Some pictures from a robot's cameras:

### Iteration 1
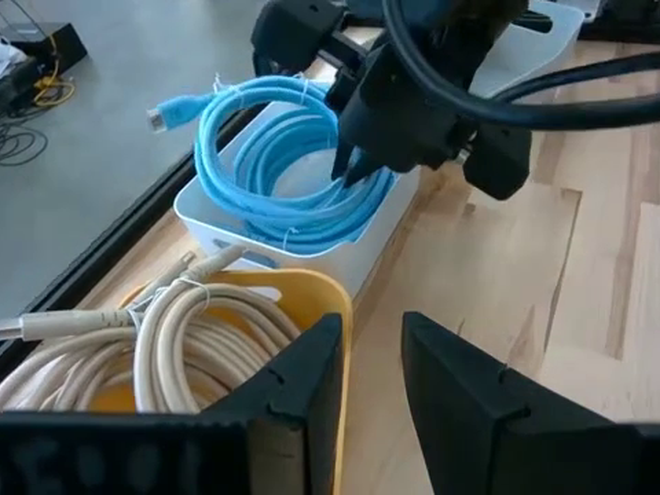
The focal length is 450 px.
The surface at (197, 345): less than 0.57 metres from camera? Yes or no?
Yes.

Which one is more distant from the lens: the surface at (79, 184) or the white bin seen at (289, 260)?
The surface at (79, 184).

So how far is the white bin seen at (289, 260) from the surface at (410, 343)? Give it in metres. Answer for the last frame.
About 0.190 metres.


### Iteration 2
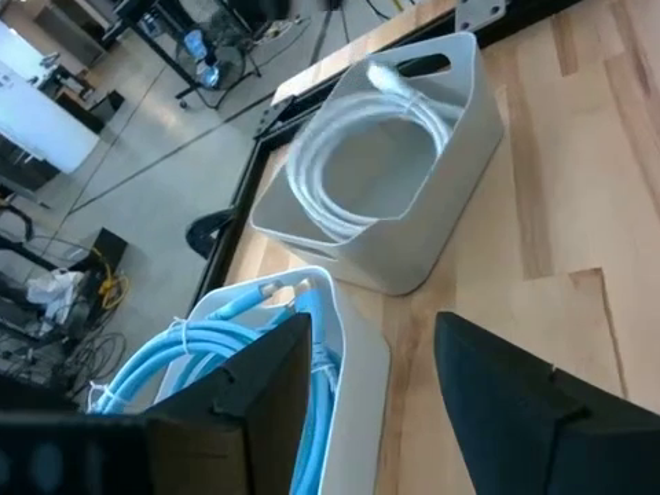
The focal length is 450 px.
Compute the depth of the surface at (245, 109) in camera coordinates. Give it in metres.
About 3.309 metres.

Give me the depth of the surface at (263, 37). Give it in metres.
About 3.983 metres.

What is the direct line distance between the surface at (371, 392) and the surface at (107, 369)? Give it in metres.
About 2.514 metres.

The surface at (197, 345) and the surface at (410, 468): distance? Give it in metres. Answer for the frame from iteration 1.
About 0.143 metres.

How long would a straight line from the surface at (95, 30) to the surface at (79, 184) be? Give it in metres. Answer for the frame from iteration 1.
About 1.899 metres.

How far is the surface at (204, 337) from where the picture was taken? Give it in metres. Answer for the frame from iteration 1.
About 0.241 metres.

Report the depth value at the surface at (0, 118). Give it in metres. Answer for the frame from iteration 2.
About 4.431 metres.

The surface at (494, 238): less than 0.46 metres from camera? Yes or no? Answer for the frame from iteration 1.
Yes.

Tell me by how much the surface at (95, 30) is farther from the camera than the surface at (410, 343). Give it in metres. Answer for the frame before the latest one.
About 3.149 metres.

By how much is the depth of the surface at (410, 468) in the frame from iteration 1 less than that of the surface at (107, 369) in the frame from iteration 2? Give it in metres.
2.131 metres.

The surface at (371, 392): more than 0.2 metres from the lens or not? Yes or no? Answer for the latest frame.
Yes.

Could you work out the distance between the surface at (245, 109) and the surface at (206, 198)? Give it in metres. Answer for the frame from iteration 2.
About 0.870 metres.

